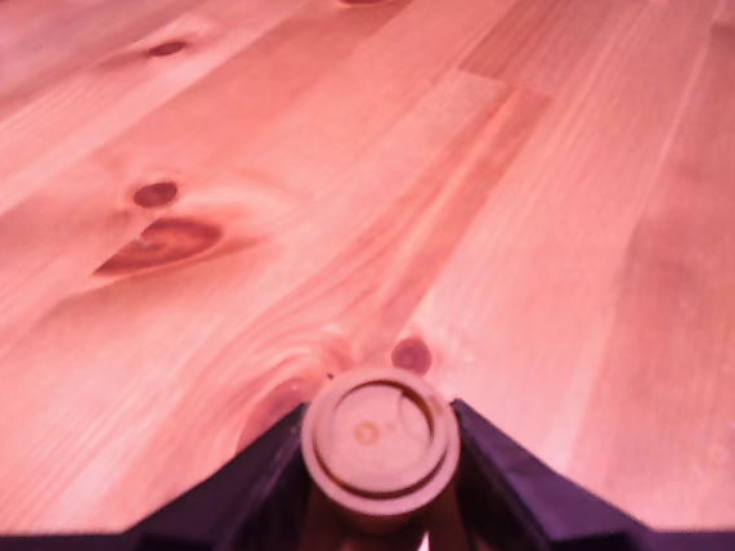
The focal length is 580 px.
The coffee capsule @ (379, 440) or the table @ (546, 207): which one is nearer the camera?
The coffee capsule.
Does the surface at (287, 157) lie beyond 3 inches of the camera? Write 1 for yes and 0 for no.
1
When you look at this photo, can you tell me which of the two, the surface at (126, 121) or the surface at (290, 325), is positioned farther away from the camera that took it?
The surface at (126, 121).
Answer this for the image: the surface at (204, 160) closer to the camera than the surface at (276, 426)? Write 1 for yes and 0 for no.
0
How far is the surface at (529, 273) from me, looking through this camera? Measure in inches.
7.1 inches.
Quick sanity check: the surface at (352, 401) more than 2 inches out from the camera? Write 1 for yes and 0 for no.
1
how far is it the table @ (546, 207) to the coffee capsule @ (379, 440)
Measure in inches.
4.9 inches.
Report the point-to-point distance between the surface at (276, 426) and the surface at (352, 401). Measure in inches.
0.7 inches.
